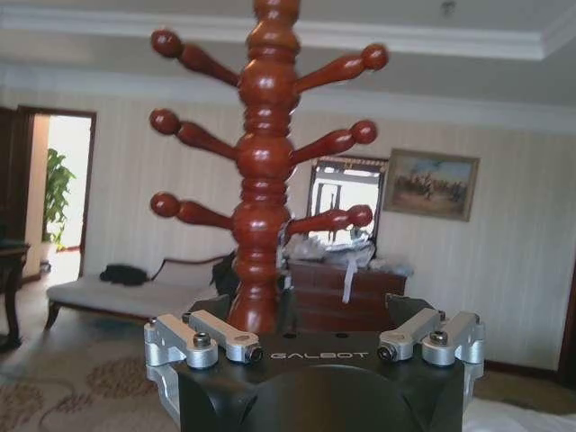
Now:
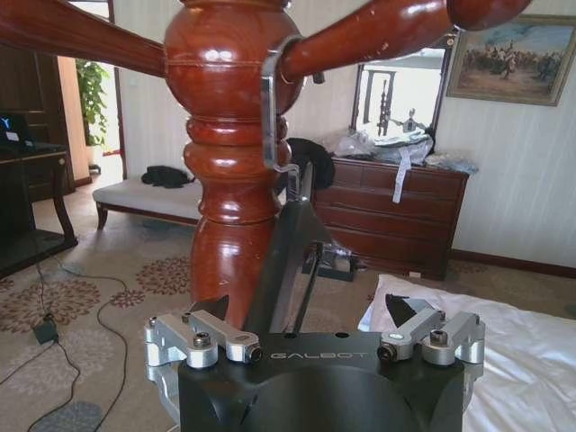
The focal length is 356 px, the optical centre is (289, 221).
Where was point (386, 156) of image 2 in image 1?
[335, 260]
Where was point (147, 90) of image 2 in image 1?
[116, 194]
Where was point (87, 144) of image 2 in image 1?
[43, 241]
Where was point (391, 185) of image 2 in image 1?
[340, 286]
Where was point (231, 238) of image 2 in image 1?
[255, 307]
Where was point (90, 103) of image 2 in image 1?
[52, 202]
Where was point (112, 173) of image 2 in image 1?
[62, 270]
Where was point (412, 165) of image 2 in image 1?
[358, 268]
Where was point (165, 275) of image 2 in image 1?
[117, 377]
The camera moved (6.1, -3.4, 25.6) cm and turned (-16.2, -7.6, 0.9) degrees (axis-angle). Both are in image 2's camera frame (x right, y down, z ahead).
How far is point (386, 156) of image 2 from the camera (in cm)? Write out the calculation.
In image 1: (335, 260)
Lens distortion: small
With the camera's turn undone = (335, 260) rotated by (16.2, 7.6, -0.9) degrees = (385, 157)
Parallax in x = 385 - 386 = -1 px, too small to triangulate
Estimated depth ≈ 277.1 cm
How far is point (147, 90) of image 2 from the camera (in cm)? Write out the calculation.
In image 1: (116, 194)
Lens distortion: small
With the camera's turn undone = (116, 194) rotated by (16.2, 7.6, -0.9) degrees = (162, 95)
Parallax in x = 162 - 147 = 15 px
Pixels from centre = 162 - 289 = -127 px
Depth = (focal length · move right - pixels from centre · move ahead) / parallax = (356 · 6.1 - (-127) · 25.6) / 15 = (2171.6 - (-3251.2)) / 15 = 5422.8 / 15 = 361.5 cm
